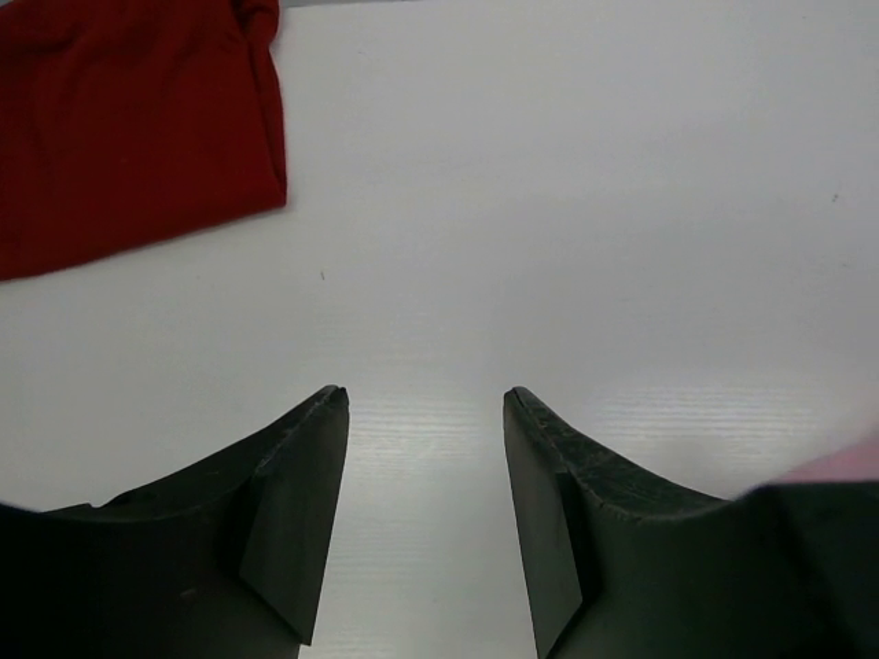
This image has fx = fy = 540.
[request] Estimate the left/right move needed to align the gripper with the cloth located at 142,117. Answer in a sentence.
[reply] It comes to 22 centimetres left.
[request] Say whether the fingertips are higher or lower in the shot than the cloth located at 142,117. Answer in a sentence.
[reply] The fingertips are lower in the shot.
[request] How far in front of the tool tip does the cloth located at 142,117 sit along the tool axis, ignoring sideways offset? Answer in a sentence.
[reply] The cloth located at 142,117 is 30 centimetres ahead.
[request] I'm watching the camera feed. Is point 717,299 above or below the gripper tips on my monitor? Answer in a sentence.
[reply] Point 717,299 appears above the gripper tips in the 2D image.
